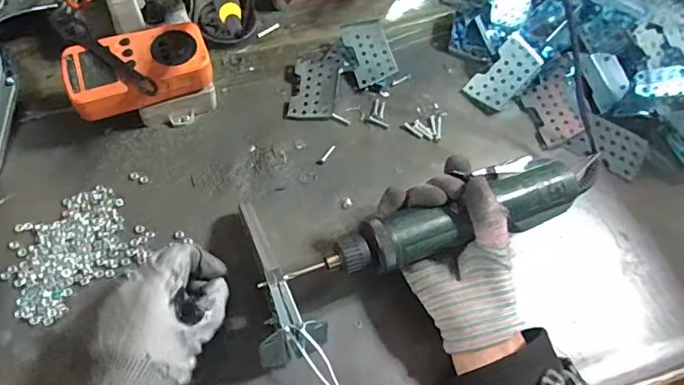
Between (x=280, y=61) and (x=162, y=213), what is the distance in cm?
21.4

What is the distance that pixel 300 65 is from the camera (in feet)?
1.746

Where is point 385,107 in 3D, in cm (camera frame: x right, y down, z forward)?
(4.4, -9.0, 53.9)

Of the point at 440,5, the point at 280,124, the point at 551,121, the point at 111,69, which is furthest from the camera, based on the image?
the point at 440,5

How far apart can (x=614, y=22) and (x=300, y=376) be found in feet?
1.689

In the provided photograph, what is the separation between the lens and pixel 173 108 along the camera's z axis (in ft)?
1.554

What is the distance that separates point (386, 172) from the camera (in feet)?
1.636

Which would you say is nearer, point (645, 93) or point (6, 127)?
point (6, 127)

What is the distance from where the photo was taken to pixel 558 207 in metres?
0.442

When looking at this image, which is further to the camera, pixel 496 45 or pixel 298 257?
pixel 496 45

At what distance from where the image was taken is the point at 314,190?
479 millimetres

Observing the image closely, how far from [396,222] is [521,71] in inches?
10.44

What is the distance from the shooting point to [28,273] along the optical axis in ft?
1.297

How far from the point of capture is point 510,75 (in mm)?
556

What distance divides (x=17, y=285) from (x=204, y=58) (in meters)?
0.252

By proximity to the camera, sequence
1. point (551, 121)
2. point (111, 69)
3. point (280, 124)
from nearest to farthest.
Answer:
1. point (111, 69)
2. point (280, 124)
3. point (551, 121)

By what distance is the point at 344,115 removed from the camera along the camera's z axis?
52.3 cm

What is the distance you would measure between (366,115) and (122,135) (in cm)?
24.8

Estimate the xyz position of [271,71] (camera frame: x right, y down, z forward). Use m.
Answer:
(-0.077, -0.131, 0.535)

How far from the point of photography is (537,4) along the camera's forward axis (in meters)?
0.589

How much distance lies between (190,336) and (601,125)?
18.37 inches

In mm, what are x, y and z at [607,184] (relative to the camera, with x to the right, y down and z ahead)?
(262, -9, 539)

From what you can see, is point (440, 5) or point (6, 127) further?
point (440, 5)
